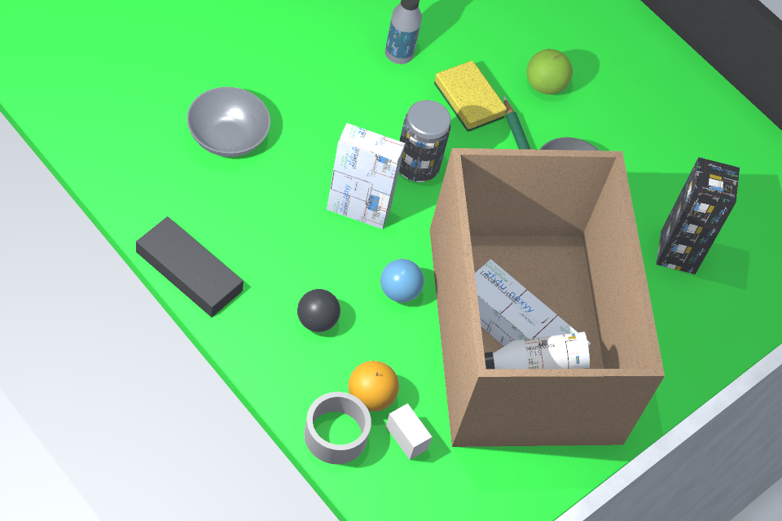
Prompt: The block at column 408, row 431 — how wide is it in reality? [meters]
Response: 0.05 m

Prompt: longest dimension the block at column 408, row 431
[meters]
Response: 0.07 m

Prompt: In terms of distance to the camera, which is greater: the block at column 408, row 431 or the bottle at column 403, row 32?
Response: the bottle

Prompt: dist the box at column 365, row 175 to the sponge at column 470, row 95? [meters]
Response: 0.33 m

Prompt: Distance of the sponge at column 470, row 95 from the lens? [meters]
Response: 2.58 m

